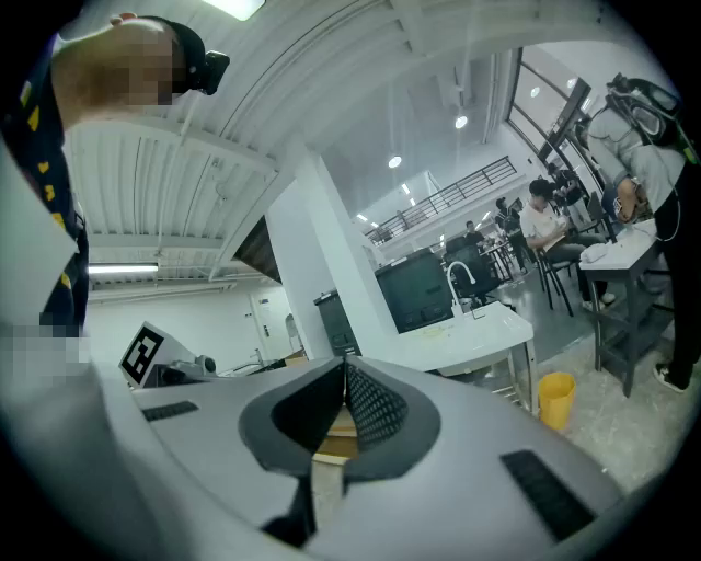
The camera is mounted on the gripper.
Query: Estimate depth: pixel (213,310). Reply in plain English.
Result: Pixel (213,310) has a depth from the camera of 323 cm.
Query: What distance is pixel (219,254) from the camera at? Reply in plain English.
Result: Looking through the camera, pixel (219,254) is about 240 cm away.
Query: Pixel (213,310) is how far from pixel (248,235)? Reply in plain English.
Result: The 3D distance between pixel (248,235) and pixel (213,310) comes to 230 cm.
